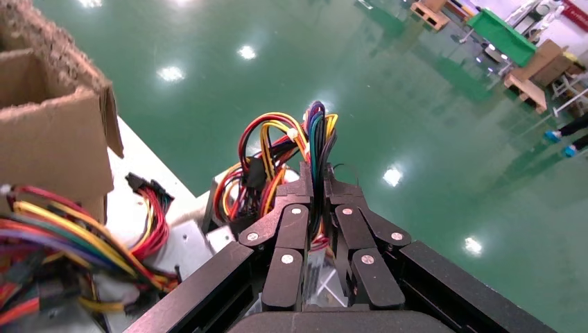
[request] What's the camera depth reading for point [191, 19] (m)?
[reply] Depth: 2.2 meters.
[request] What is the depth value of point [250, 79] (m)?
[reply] 2.1 meters, roughly.
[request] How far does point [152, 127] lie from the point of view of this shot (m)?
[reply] Looks like 1.5 meters.
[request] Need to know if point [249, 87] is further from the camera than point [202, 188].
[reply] yes
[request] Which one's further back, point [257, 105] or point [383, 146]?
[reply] Point [383, 146] is more distant.
